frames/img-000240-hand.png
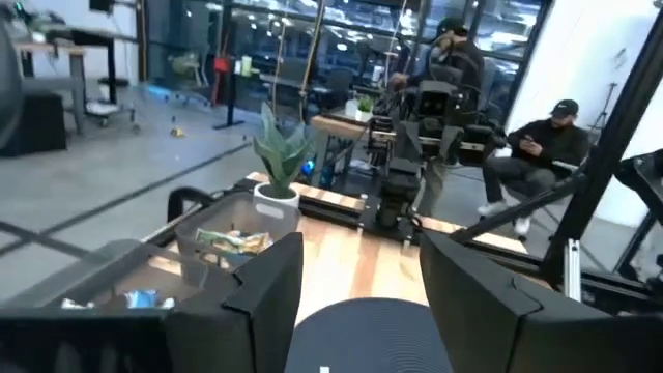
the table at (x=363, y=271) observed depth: 0.62 m
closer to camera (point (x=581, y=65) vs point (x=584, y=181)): Point (x=584, y=181)
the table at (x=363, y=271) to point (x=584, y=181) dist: 0.46 m
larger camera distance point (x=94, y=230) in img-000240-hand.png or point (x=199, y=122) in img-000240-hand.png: Point (x=199, y=122) in img-000240-hand.png
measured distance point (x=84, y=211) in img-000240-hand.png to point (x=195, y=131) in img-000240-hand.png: 2.27 m
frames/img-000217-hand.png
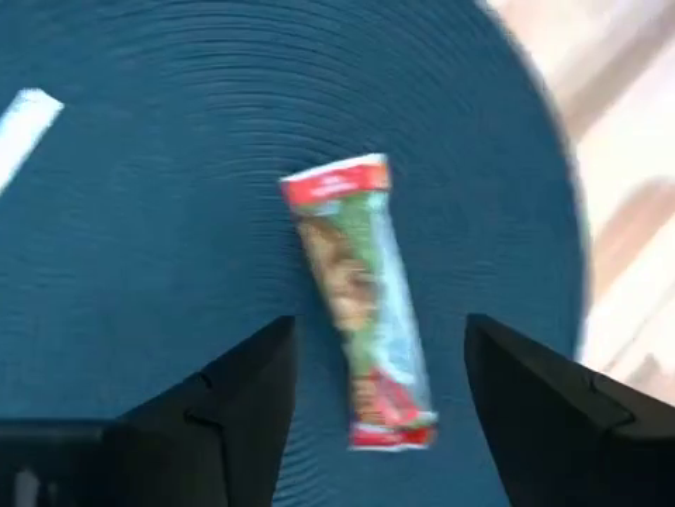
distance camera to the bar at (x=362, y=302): 0.19 m
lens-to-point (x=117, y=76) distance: 0.17 m
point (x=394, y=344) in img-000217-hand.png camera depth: 0.20 m
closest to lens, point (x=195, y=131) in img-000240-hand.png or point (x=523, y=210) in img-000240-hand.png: Point (x=523, y=210) in img-000240-hand.png
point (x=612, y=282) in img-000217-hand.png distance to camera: 0.27 m
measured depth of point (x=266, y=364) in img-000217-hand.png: 0.08 m
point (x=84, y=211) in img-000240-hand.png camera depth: 2.17 m
